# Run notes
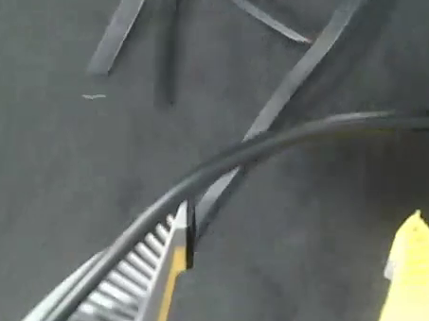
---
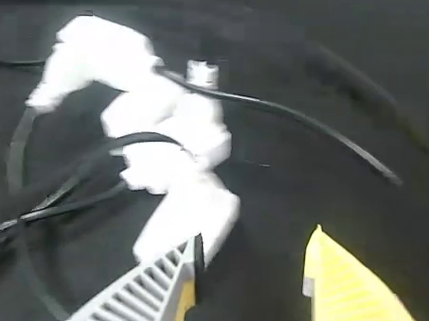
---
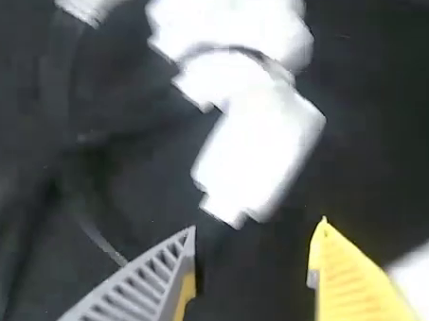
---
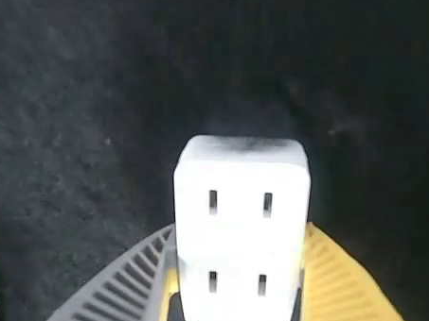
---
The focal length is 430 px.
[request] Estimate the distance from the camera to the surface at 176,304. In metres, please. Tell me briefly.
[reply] Its depth is about 0.127 meters.
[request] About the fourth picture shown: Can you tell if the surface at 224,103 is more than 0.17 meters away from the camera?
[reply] nope
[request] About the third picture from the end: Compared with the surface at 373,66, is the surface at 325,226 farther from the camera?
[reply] nope
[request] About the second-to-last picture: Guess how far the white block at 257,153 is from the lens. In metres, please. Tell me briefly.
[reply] Around 0.163 meters.
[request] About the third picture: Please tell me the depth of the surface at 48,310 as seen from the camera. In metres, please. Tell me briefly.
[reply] It's 0.173 meters away.
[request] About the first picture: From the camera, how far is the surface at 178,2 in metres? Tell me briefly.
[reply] It's roughly 0.195 meters from the lens.
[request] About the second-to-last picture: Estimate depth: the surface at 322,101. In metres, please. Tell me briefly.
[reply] 0.189 meters.
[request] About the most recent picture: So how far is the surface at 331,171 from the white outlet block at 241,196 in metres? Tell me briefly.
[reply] I get 0.032 meters.
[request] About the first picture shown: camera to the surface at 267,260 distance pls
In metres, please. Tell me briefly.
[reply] It's 0.167 meters away.
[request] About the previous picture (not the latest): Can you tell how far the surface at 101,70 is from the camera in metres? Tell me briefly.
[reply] Depth: 0.207 meters.
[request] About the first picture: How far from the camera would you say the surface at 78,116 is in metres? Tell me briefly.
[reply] 0.216 meters, roughly.
